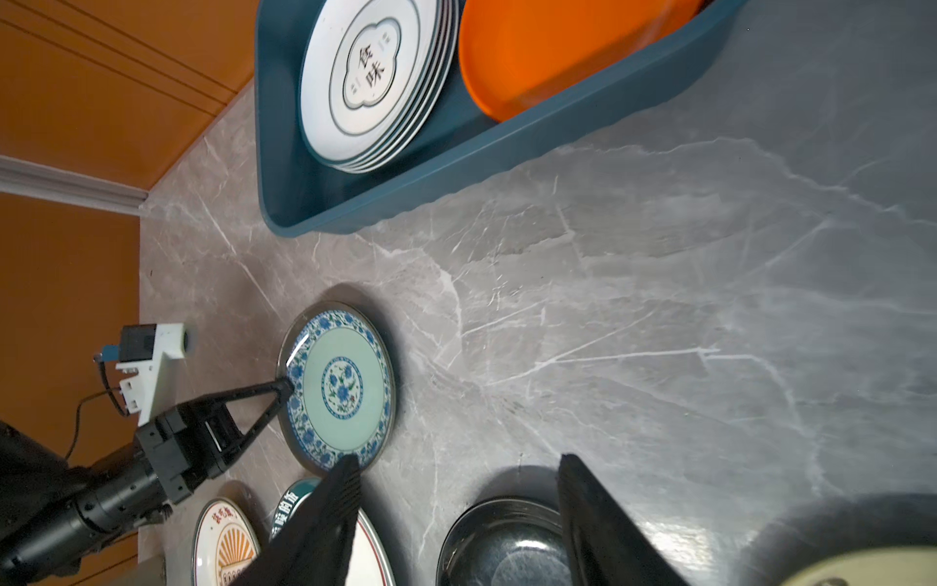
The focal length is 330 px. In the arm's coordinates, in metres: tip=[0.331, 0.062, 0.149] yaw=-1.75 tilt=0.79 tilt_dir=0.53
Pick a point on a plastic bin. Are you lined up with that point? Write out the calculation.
Plastic bin: pixel (463, 147)
Going straight down, the gripper lands at: (571, 388)
Gap right in the image ~ -0.032 m
Gap up in the image ~ 0.125 m
Image right, in the arm's axes = (cos(yaw), sin(yaw)) = (cos(-1.75), sin(-1.75)) = (-0.178, -0.984)
Image up, in the arm's axes = (-sin(yaw), cos(yaw)) = (0.984, -0.178)
Move = gap right * image right + gap up * image up = -0.032 * (-0.178, -0.984) + 0.125 * (0.984, -0.178) = (0.129, 0.009) m
New position = tip + move = (0.331, 0.062) + (0.129, 0.009) = (0.460, 0.071) m
Distance to move = sqrt(0.129**2 + 0.009**2) = 0.129 m
Lined up (within 0.02 m)? 0.129 >= 0.02, so no
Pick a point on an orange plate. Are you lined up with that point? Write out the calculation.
Orange plate: pixel (532, 45)
Going straight down, the gripper lands at: (571, 388)
Gap right in the image ~ -0.015 m
Gap up in the image ~ 0.216 m
Image right, in the arm's axes = (cos(yaw), sin(yaw)) = (cos(-1.75), sin(-1.75)) = (-0.178, -0.984)
Image up, in the arm's axes = (-sin(yaw), cos(yaw)) = (0.984, -0.178)
Move = gap right * image right + gap up * image up = -0.015 * (-0.178, -0.984) + 0.216 * (0.984, -0.178) = (0.215, -0.024) m
New position = tip + move = (0.331, 0.062) + (0.215, -0.024) = (0.546, 0.038) m
Distance to move = sqrt(0.215**2 + (-0.024)**2) = 0.216 m
Lined up (within 0.02 m)? 0.216 >= 0.02, so no
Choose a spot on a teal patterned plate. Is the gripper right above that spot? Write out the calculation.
Teal patterned plate: pixel (336, 418)
Going straight down, the gripper lands at: (571, 388)
Gap right in the image ~ -0.217 m
Gap up in the image ~ -0.046 m
Image right, in the arm's axes = (cos(yaw), sin(yaw)) = (cos(-1.75), sin(-1.75)) = (-0.178, -0.984)
Image up, in the arm's axes = (-sin(yaw), cos(yaw)) = (0.984, -0.178)
Move = gap right * image right + gap up * image up = -0.217 * (-0.178, -0.984) + (-0.046) * (0.984, -0.178) = (-0.007, 0.222) m
New position = tip + move = (0.331, 0.062) + (-0.007, 0.222) = (0.324, 0.284) m
Distance to move = sqrt((-0.007)**2 + 0.222**2) = 0.222 m
Lined up (within 0.02 m)? 0.222 >= 0.02, so no
